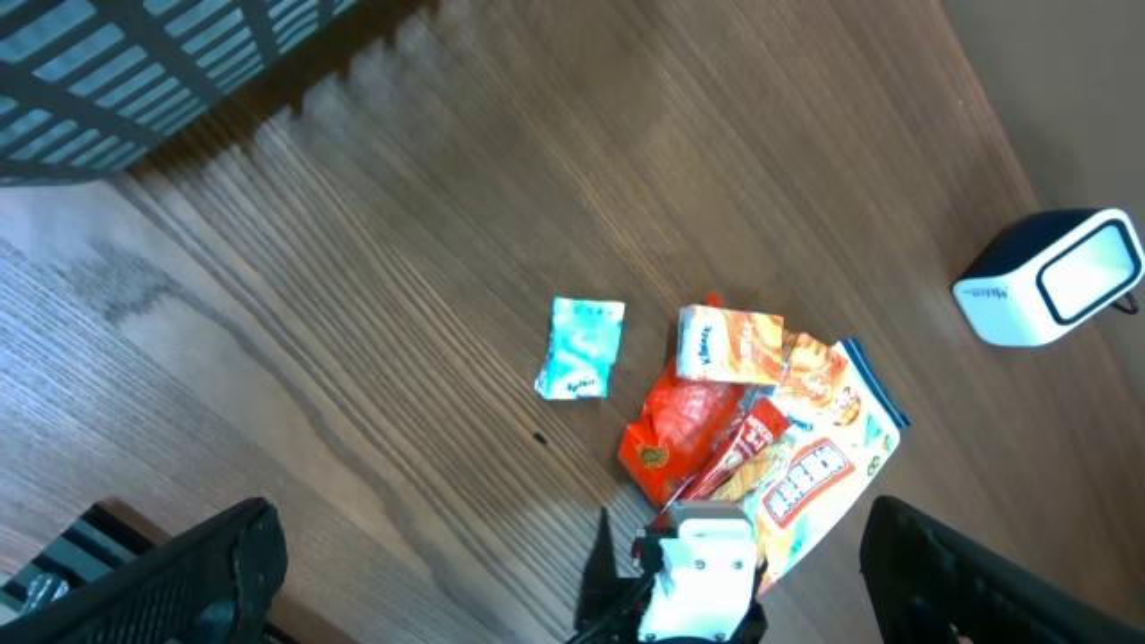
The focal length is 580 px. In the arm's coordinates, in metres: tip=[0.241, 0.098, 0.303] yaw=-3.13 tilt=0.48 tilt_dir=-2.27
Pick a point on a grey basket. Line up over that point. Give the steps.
Grey basket: at (117, 65)
Going straight down, the gripper lands at: (420, 328)
Offset right in the image ≈ -0.114 m
Offset up in the image ≈ 0.112 m
Image right, in the arm's axes = (cos(yaw), sin(yaw)) = (cos(-3.13), sin(-3.13)) = (-1.000, -0.012)
Image up, in the arm's axes = (-sin(yaw), cos(yaw)) = (0.012, -1.000)
Move = offset right · image right + offset up · image up = -0.114 · (-1.000, -0.012) + 0.112 · (0.012, -1.000) = (0.115, -0.111) m
Target = tip + move = (0.241, 0.098) + (0.115, -0.111) = (0.356, -0.013) m
Length of the move = √(0.115² + (-0.111)²) = 0.160 m
Lined up before the move (within 0.02 m)? 0.160 ≥ 0.02, so no
